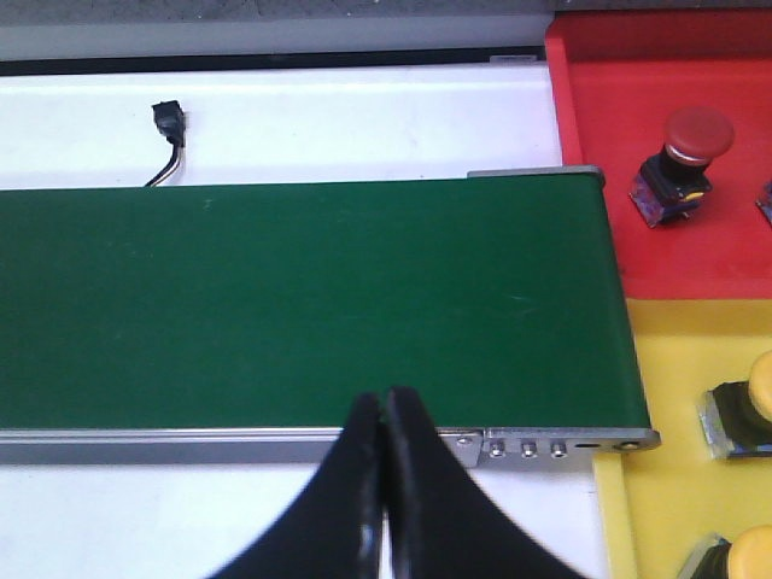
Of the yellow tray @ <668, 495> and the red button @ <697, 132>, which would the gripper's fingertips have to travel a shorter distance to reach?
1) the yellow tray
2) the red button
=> 1) the yellow tray
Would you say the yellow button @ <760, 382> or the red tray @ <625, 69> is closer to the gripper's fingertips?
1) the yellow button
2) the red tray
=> 1) the yellow button
